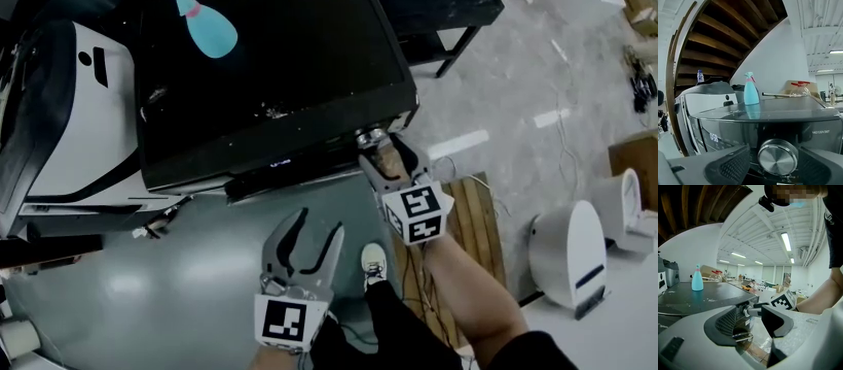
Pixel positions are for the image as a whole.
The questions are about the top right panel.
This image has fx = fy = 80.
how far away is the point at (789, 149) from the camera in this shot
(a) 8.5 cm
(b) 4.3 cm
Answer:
(a) 8.5 cm
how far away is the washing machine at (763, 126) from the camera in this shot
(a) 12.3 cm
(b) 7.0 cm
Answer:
(a) 12.3 cm
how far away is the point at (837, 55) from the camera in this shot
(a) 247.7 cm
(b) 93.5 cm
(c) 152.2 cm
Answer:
(a) 247.7 cm
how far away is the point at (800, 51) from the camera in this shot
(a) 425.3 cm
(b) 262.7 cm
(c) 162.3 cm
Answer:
(c) 162.3 cm
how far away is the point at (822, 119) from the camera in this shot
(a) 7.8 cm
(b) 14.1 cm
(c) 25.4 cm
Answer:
(a) 7.8 cm
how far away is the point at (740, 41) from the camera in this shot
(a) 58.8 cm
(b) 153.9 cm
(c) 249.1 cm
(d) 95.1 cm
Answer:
(b) 153.9 cm
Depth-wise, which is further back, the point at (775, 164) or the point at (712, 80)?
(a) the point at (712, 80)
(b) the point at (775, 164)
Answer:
(a) the point at (712, 80)
